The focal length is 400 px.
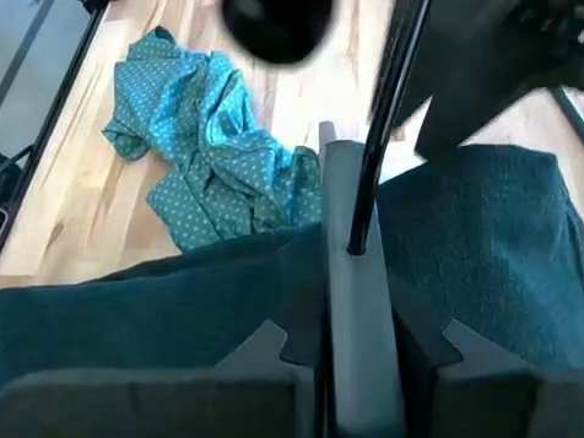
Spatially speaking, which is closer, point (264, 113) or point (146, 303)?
point (146, 303)

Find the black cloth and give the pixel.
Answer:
(474, 232)

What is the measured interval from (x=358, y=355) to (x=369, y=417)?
0.42 inches

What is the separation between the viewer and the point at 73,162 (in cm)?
44.9

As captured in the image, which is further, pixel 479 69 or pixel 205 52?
pixel 205 52

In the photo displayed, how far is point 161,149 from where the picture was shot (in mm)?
387

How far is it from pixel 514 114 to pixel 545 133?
31 mm

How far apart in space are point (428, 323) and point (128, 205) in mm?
381

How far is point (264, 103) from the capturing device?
0.422 meters

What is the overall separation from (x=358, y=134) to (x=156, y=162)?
0.689ft

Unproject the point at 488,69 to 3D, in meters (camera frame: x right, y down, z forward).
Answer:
(0.091, -0.069, 0.177)

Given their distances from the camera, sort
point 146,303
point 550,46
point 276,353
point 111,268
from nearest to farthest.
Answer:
point 276,353 < point 550,46 < point 146,303 < point 111,268

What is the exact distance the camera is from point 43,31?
6.920 feet

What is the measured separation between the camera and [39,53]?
6.629 feet

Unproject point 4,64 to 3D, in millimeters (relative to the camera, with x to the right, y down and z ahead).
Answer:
(-1436, -773, 2047)

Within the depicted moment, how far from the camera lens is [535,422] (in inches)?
1.48

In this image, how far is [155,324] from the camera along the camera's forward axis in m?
0.275

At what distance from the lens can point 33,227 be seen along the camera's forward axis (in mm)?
420
